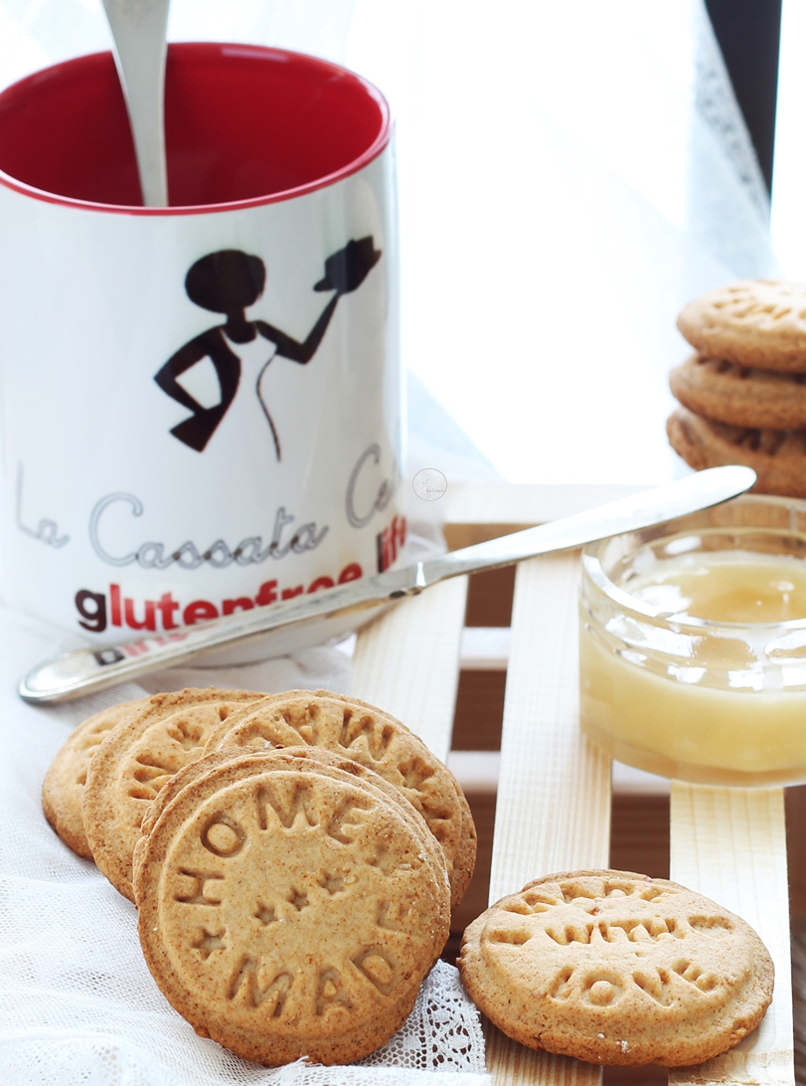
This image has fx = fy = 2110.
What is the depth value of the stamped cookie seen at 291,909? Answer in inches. 16.4 inches
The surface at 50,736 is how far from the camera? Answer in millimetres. 512 millimetres
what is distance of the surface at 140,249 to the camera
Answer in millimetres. 483 millimetres
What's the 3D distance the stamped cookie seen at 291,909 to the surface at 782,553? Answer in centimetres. 18.1 centimetres
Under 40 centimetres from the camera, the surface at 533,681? No
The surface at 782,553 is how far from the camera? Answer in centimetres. 53.5 centimetres
